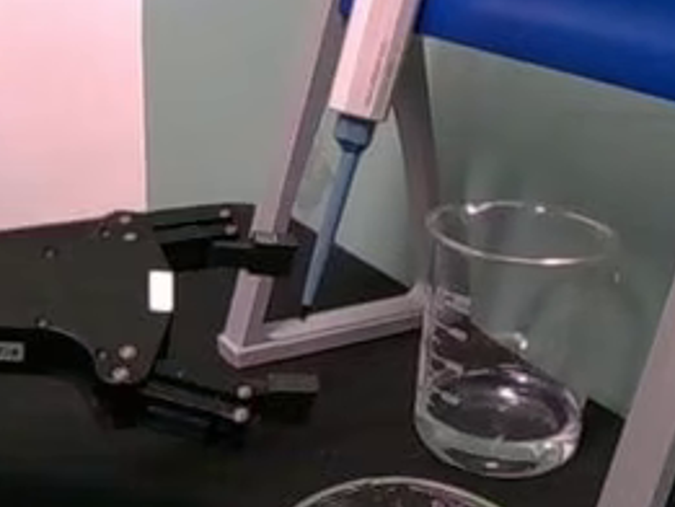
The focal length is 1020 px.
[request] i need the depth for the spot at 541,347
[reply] 0.479 metres
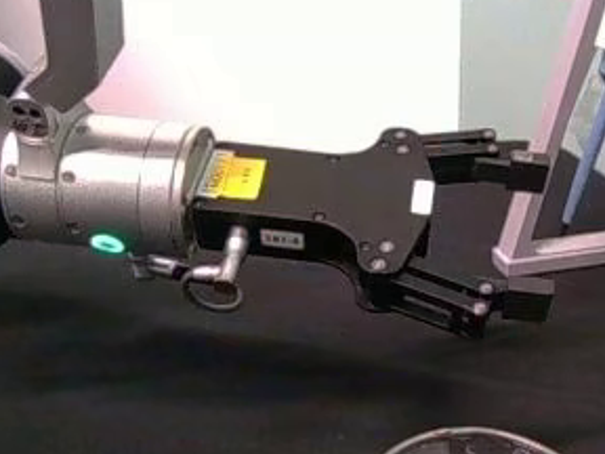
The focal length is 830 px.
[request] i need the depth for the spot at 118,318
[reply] 0.521 metres
